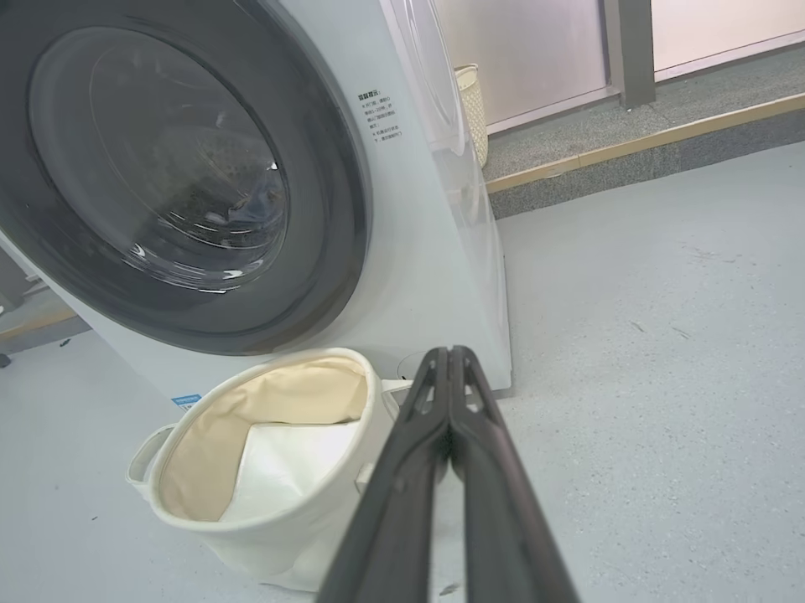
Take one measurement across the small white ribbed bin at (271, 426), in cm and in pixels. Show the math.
Physical size ~ 26.2 cm
Opposite edges: (213, 549), (307, 351)
Apparent size = sqrt((307 - 213)**2 + (549 - 351)**2) = 219 px
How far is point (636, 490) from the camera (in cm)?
50.0
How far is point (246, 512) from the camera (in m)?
0.553
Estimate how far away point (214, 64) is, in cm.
37.2
